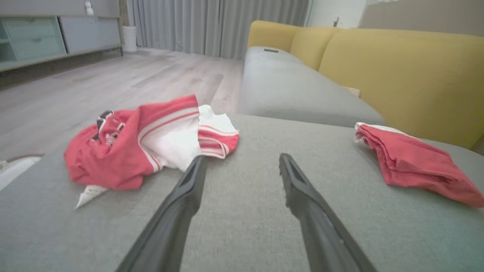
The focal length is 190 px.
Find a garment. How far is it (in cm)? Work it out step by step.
Position in the image: (150, 138)
Endpoints: (143, 105), (156, 171)
Span in pixels = √((156 - 143)² + (171 - 105)²) = 67 px
Physical span ≈ 9.7 cm
Depth = focal length · physical span / span in pixels = 190 · 9.7 / 67 = 27.5 cm
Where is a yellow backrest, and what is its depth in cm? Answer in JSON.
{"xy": [414, 70], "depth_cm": 68.9}
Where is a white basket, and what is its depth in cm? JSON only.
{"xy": [130, 47], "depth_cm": 287.9}
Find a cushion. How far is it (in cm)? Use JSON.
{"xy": [288, 93], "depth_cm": 75.4}
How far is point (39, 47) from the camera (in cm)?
146.1
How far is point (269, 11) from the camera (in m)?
3.25
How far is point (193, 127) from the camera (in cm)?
29.2
